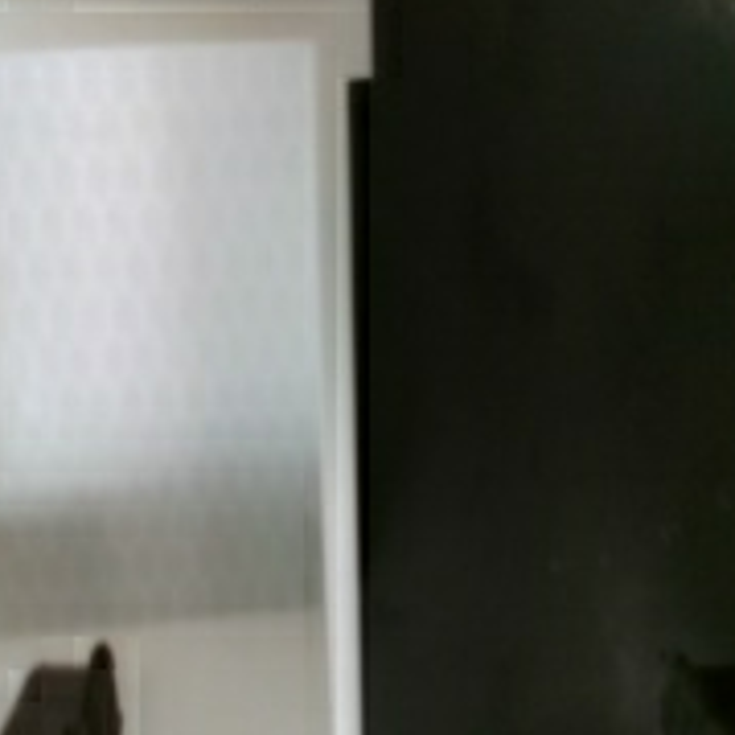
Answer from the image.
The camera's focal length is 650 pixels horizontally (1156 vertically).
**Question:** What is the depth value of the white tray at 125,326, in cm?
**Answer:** 14.0 centimeters.

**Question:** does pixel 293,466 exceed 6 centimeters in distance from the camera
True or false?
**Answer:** True.

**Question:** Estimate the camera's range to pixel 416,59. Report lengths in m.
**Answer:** 0.138 meters.

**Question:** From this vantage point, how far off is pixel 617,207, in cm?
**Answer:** 14.8 centimeters.

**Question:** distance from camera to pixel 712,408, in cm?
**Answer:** 15.9 centimeters.

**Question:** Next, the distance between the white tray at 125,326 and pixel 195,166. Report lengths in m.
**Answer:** 0.025 meters.

